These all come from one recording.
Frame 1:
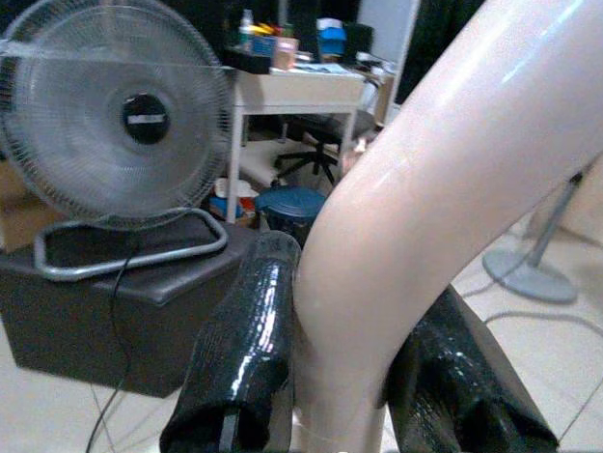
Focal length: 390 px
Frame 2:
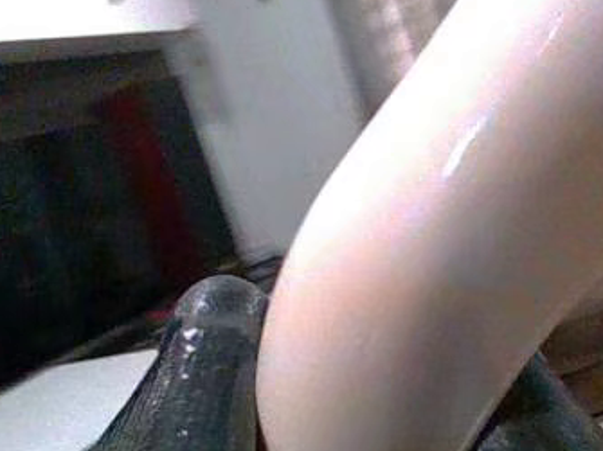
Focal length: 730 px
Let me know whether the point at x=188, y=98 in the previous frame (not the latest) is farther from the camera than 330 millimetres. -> yes
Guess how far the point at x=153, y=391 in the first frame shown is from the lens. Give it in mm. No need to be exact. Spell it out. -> eight hundred ninety-eight millimetres
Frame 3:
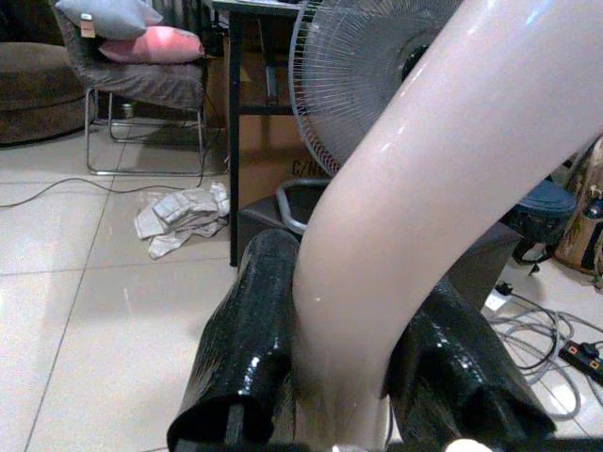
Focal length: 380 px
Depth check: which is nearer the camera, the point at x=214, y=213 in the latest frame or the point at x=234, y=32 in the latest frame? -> the point at x=234, y=32 in the latest frame
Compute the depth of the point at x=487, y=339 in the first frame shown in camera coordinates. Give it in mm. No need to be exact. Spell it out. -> sixty-three millimetres
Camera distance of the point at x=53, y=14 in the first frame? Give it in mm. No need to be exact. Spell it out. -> six hundred forty millimetres
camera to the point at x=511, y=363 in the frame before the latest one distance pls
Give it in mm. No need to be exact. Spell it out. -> sixty-one millimetres
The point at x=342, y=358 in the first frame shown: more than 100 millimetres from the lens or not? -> no
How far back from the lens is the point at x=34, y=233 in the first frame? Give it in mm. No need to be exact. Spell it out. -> one thousand one hundred six millimetres
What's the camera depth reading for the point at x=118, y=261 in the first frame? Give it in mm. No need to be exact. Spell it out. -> eight hundred ten millimetres
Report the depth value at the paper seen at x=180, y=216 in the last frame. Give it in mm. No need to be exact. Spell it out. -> one thousand one hundred fifty-one millimetres
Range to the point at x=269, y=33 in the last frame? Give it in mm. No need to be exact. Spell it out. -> eight hundred seventy-five millimetres
